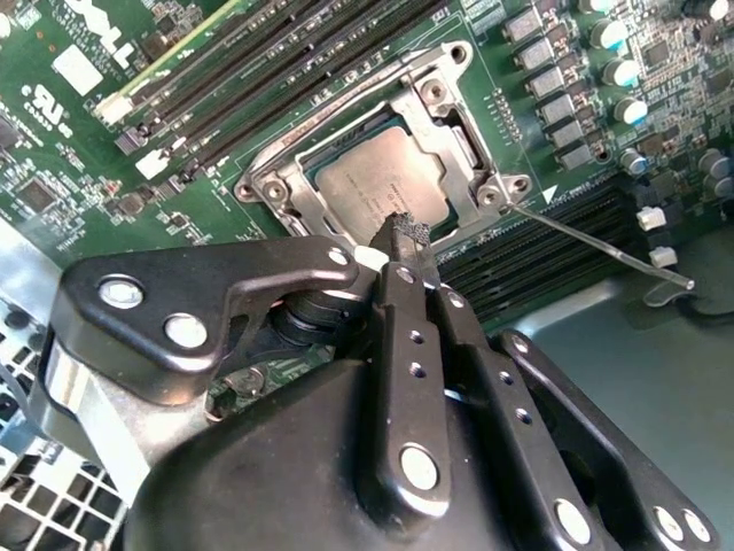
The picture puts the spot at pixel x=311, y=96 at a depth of 16 centimeters.
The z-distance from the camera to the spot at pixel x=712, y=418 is 15 centimeters.
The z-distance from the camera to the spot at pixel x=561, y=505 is 7 centimeters.
